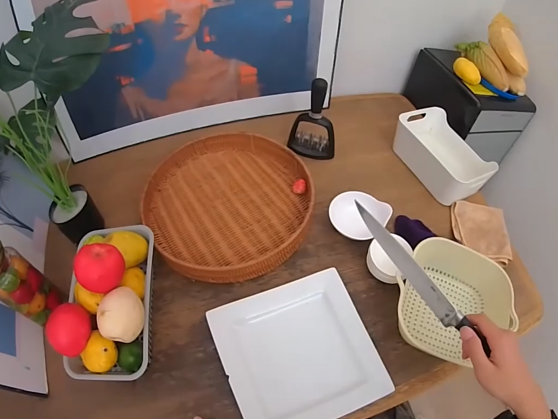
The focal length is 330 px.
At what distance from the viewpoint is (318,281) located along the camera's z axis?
0.557m

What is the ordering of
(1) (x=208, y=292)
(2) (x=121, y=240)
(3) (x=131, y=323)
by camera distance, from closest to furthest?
(3) (x=131, y=323) < (2) (x=121, y=240) < (1) (x=208, y=292)

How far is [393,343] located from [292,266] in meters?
0.230

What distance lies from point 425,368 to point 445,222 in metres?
0.328

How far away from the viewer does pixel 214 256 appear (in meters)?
0.602

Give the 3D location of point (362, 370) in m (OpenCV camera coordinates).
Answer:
(0.129, 0.250, 0.464)

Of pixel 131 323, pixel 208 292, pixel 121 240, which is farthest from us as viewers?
pixel 208 292

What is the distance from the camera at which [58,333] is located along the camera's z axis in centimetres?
38.7

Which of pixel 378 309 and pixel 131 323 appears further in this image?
pixel 378 309

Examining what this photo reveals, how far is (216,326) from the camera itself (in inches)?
19.95

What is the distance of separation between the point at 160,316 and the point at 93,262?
0.589ft

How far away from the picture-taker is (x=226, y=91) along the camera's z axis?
0.762m

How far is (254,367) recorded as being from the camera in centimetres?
47.3

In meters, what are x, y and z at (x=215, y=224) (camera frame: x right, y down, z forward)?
(-0.124, 0.028, 0.639)

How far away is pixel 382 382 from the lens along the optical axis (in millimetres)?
449

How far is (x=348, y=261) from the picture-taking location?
603 mm

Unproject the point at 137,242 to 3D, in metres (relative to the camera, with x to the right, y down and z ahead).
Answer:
(-0.237, 0.049, 0.515)

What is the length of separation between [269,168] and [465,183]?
0.425 metres

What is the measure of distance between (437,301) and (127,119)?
751mm

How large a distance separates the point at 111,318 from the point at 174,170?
403 millimetres

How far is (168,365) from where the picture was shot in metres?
0.484
